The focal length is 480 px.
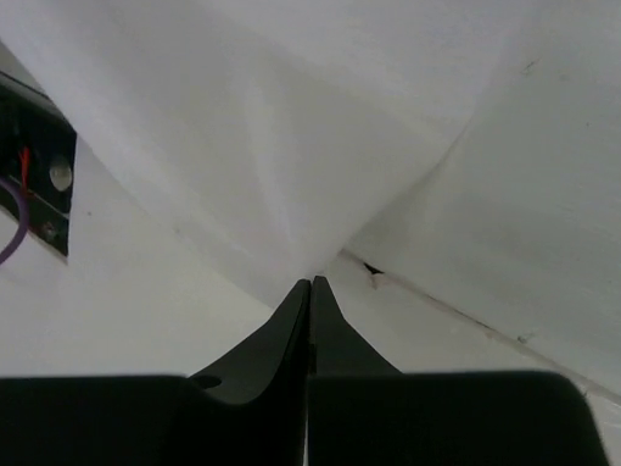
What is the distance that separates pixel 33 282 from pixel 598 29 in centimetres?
47.5

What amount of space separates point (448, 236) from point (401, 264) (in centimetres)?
3.0

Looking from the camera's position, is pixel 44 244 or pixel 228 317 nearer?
pixel 228 317

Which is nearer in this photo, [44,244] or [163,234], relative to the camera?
[163,234]

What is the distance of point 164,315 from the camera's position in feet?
1.149

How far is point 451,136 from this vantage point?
22.3 cm

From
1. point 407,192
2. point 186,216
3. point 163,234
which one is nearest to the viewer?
point 407,192

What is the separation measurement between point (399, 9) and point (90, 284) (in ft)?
1.048

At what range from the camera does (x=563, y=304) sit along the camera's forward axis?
20.7 centimetres

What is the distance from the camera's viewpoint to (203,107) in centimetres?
28.9

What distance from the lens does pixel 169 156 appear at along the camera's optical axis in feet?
0.991

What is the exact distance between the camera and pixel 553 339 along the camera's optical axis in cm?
21.1

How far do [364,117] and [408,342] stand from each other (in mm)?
116

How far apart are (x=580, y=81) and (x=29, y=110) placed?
0.407 metres

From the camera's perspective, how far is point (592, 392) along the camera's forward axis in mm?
204

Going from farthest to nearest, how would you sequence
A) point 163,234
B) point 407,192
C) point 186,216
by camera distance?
point 163,234 → point 186,216 → point 407,192

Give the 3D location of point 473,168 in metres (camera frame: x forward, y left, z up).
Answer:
(0.219, -0.076, 0.030)

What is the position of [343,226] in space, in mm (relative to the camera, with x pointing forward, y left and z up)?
(254, -18, 4)

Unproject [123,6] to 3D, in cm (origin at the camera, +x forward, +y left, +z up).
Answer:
(31.0, 12.1, 14.6)

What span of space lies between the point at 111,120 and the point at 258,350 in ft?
0.916

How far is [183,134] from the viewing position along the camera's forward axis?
0.297 metres

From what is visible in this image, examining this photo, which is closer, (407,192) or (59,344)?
(407,192)

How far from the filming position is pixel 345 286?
26.3 cm
